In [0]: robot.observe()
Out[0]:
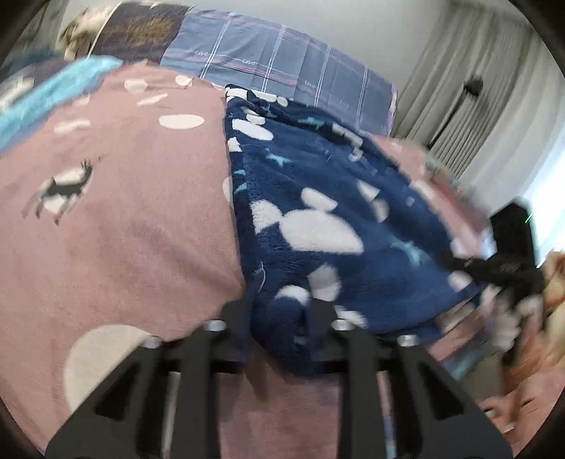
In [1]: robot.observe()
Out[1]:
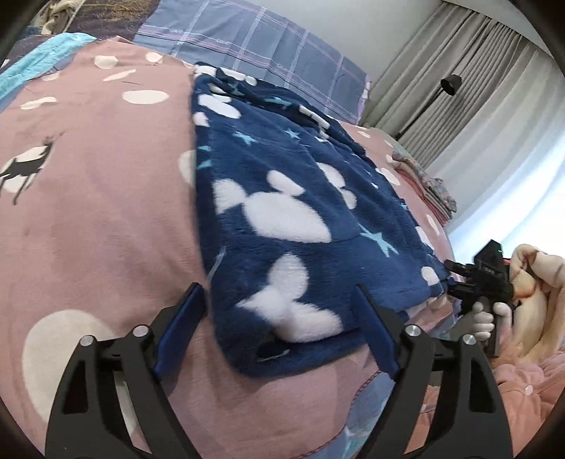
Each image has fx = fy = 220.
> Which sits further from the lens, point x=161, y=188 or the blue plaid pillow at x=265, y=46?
The blue plaid pillow at x=265, y=46.
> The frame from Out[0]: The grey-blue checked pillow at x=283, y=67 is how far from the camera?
Looks like 0.901 m.
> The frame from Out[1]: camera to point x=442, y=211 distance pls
About 0.615 m from the camera.
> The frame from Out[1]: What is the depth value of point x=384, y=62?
Maybe 1.231 m.
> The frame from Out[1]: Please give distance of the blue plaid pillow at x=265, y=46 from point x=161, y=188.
roughly 1.154 m
